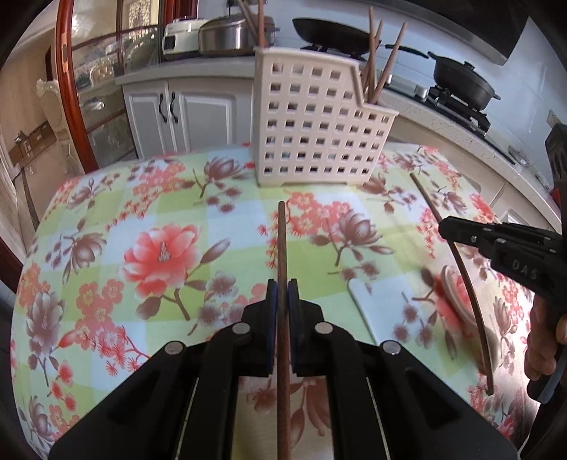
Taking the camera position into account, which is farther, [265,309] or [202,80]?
[202,80]

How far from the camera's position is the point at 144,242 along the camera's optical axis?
0.579 feet

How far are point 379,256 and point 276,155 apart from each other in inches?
5.53

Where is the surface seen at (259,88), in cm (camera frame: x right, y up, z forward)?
(-2.0, 12.6, 15.9)

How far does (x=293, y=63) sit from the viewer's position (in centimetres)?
13.6

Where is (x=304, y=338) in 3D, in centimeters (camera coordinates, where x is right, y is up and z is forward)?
(0.8, -4.1, 7.7)

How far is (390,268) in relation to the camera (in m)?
0.18

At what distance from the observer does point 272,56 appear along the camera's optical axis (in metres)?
0.13

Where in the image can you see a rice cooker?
[185,40]

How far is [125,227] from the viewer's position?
184 millimetres

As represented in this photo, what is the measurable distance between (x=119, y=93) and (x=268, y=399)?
141.5 centimetres

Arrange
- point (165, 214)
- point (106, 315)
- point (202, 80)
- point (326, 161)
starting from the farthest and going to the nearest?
point (202, 80) → point (326, 161) → point (165, 214) → point (106, 315)

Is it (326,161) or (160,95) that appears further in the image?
(160,95)

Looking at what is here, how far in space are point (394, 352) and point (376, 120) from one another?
0.21 meters

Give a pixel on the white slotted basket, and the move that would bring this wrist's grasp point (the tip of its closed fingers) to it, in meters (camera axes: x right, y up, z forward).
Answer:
(319, 124), offset (0.035, 0.138, 0.056)

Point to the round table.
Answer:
(106,212)

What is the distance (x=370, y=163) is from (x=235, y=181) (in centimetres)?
16.0

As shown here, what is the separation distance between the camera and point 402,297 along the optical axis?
166mm

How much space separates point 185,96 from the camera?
0.59 meters

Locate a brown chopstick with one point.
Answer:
[282,244]

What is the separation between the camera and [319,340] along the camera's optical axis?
75 mm
